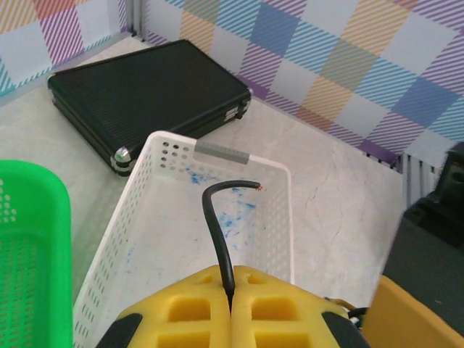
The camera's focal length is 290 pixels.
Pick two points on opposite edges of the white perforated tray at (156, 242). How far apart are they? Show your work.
True size ≈ 21.9 cm
Opposite edges: (101, 239), (292, 239)
Size in the image = 292 - 101 = 191 px
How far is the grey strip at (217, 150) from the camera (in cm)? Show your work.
True size ≈ 7.8 cm
Opposite edges: (196, 145), (248, 159)
Size in the image = √((248 - 196)² + (159 - 145)²) = 54 px
Distance = focal length · true size / size in the image = 290 · 7.8 / 54 = 41.9 cm
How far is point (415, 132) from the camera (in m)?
0.63
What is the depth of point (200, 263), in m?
0.39
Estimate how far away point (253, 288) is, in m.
0.07
